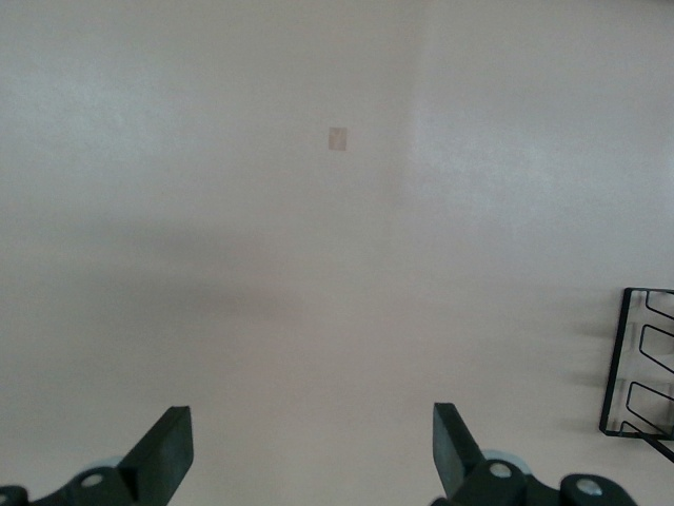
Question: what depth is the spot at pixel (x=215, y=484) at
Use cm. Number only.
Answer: 63.4

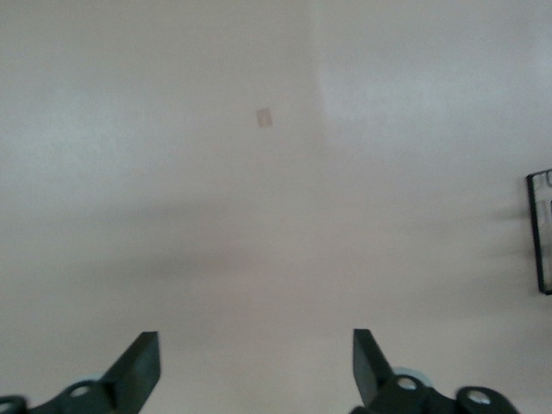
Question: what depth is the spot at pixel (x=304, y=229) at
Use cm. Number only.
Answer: 59.8

